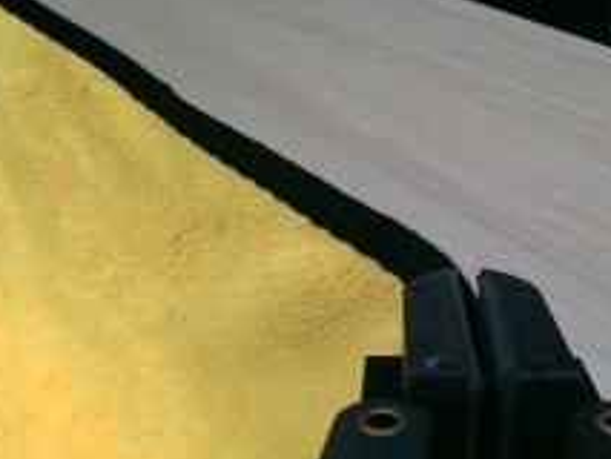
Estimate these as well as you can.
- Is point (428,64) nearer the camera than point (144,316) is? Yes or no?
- No
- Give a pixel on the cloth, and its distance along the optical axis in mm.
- (70,319), 256 millimeters
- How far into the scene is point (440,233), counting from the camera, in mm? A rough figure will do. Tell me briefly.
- Around 293 millimeters.
